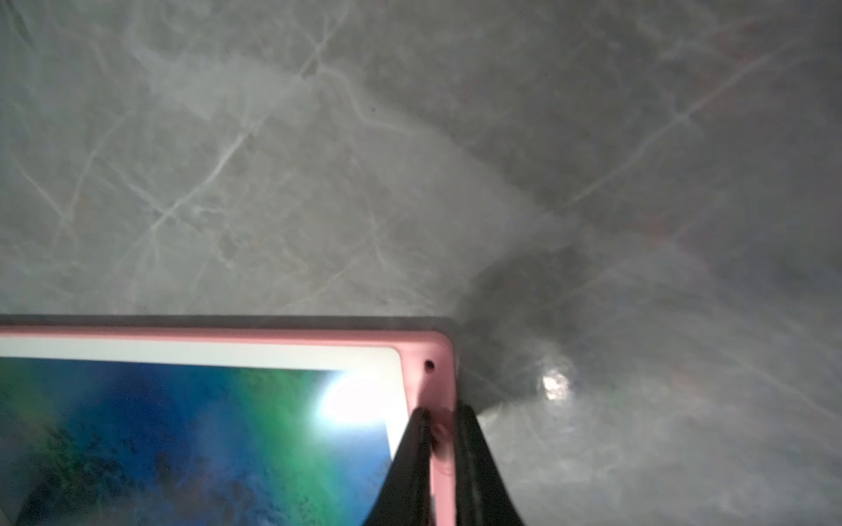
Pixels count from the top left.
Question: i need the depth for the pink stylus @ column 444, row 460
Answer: 99 millimetres.

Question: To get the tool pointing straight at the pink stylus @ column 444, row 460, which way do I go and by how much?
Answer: Right by 6 millimetres; down by 12 millimetres.

